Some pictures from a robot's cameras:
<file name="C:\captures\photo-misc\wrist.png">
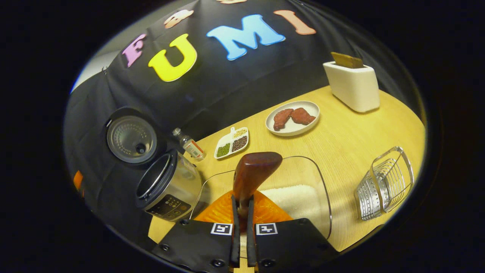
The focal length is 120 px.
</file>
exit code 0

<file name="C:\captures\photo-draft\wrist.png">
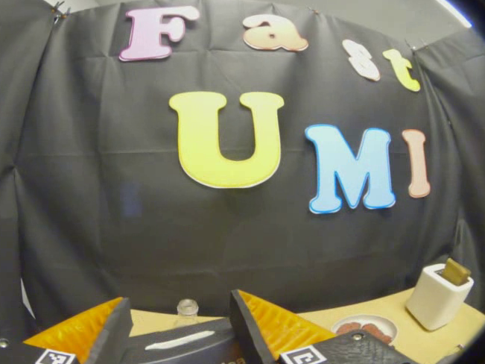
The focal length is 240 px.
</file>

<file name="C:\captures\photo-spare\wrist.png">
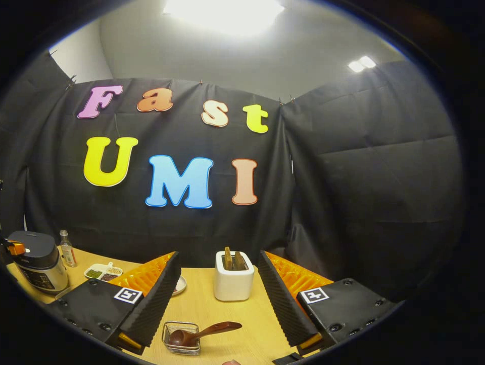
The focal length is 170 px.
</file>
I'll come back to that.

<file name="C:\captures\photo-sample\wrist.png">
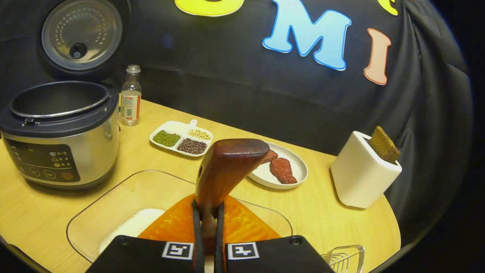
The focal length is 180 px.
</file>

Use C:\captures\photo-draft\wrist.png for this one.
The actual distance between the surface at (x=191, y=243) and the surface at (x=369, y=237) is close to 67 centimeters.
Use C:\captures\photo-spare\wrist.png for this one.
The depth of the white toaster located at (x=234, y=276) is 42 centimeters.
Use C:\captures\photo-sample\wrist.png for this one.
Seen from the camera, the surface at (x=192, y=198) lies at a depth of 13 centimeters.
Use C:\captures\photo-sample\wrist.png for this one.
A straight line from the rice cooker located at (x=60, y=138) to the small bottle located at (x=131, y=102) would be 33 centimeters long.
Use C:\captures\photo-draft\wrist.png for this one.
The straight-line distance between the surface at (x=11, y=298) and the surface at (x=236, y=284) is 79 centimeters.
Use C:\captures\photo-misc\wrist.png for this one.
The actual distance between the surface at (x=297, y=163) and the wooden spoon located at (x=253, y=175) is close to 24 centimeters.
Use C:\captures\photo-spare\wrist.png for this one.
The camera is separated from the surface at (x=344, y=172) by 75 centimeters.
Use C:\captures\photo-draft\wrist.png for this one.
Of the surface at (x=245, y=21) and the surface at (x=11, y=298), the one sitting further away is the surface at (x=245, y=21).
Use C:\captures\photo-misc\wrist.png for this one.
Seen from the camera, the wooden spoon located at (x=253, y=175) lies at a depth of 8 centimeters.
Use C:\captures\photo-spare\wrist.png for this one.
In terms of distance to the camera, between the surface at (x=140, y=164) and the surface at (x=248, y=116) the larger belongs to the surface at (x=248, y=116).
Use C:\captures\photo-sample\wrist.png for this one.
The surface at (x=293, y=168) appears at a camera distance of 51 centimeters.
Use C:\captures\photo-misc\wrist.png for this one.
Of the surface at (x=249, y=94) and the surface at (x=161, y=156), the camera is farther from the surface at (x=249, y=94).
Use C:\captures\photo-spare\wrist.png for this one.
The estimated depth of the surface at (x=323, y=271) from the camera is 78 centimeters.
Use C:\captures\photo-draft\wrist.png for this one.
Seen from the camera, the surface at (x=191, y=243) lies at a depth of 68 centimeters.
